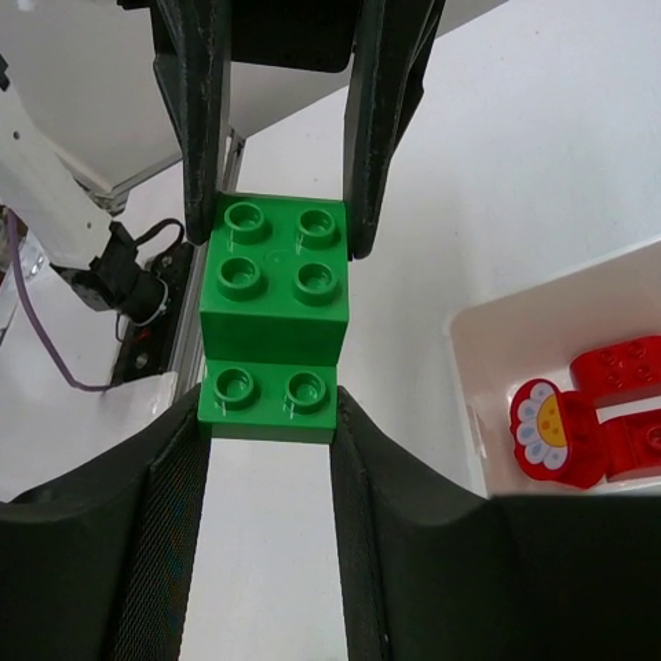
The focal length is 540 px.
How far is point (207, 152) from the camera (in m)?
0.119
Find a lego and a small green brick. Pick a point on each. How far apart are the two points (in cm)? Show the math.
Lego: at (643, 368), depth ≈ 32.0 cm
Small green brick: at (248, 400), depth ≈ 12.2 cm
Offset across the image ≈ 22.0 cm
Depth offset = 32.0 - 12.2 = 19.8 cm
Distance = √(offset across the image² + depth offset²) = √(22.0² + 19.8²) = 29.6 cm
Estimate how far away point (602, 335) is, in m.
0.335
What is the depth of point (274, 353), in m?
0.127
